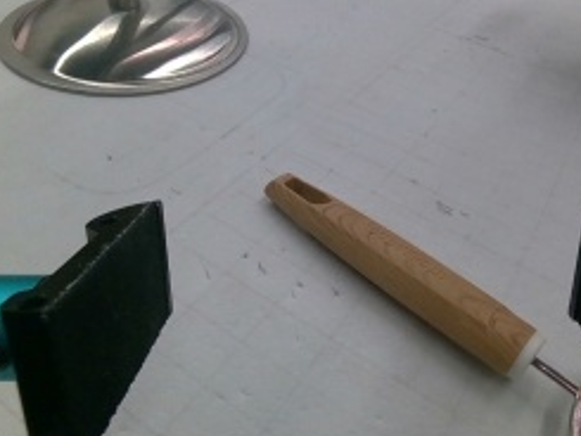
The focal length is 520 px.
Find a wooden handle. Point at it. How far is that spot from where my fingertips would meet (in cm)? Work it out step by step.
Where the fingertips would meet: at (367, 233), depth ~ 11.2 cm
Wooden handle: at (399, 271), depth ~ 18.5 cm
Ahead = object depth - fingertip depth = 18.5 - 11.2 = 7.3 cm
Right of the fingertips ~ 1.9 cm
Down from the fingertips ~ 1.8 cm
Straight-line distance = sqrt(ahead**2 + right**2 + down**2) = sqrt(7.3**2 + 1.9**2 + 1.8**2) = 7.8 cm
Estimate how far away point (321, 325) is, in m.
0.181
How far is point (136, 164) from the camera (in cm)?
23.4
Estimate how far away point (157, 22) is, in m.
0.331
